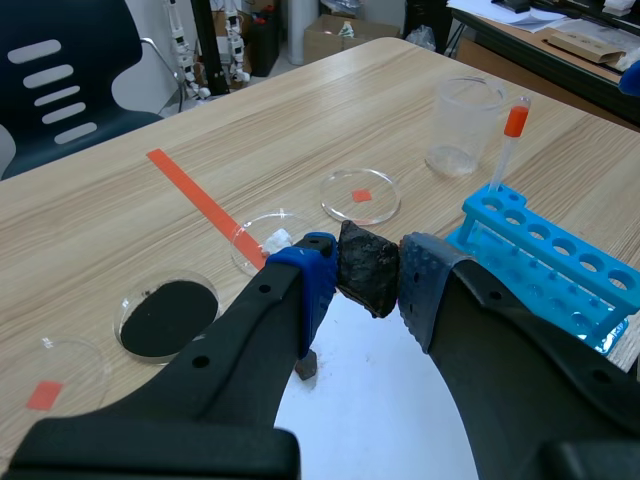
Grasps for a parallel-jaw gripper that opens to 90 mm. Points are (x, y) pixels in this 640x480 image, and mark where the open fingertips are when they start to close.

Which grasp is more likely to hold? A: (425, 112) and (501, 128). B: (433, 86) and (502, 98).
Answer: A

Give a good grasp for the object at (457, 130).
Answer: [[426, 104], [503, 121]]

